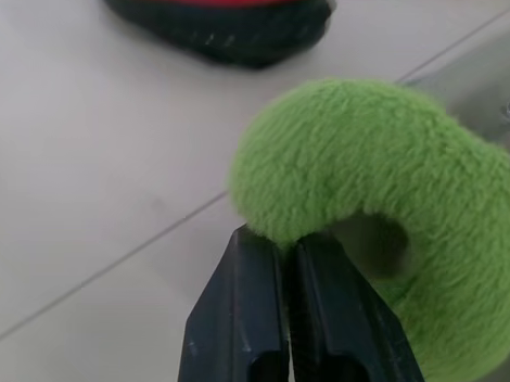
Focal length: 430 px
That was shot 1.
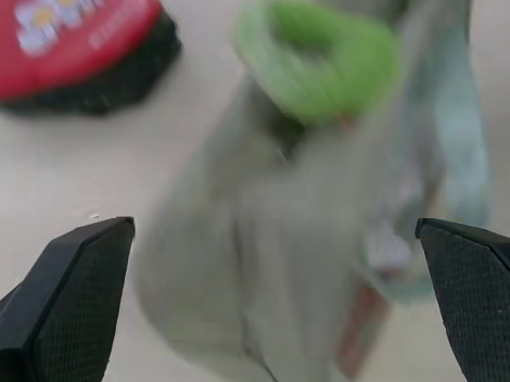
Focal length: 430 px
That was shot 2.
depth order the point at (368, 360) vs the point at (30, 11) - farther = point at (30, 11)
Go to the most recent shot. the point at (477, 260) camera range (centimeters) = 8.0
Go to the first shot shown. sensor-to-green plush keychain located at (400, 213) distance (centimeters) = 8.0
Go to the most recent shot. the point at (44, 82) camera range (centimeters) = 36.1
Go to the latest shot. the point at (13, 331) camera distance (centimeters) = 5.7
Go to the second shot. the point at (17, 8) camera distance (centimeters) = 41.0
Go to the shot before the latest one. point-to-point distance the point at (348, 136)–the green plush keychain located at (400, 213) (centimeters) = 1.7
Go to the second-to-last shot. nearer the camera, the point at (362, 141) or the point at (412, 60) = point at (362, 141)
